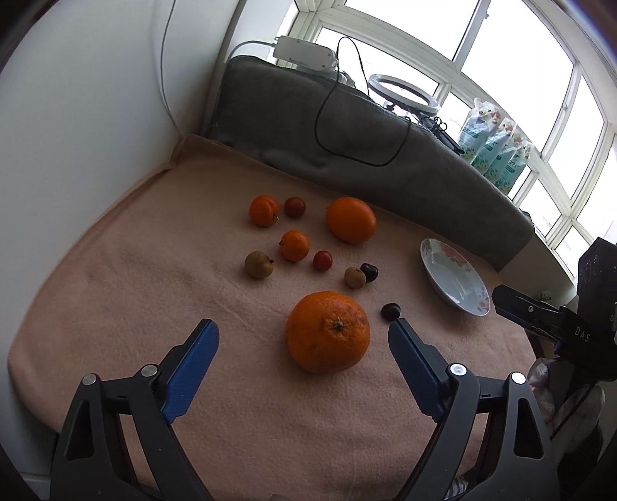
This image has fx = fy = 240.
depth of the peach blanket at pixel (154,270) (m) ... 0.197
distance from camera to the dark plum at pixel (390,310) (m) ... 0.259
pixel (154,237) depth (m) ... 0.224
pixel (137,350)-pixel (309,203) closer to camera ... pixel (137,350)
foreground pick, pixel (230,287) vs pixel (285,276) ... pixel (230,287)
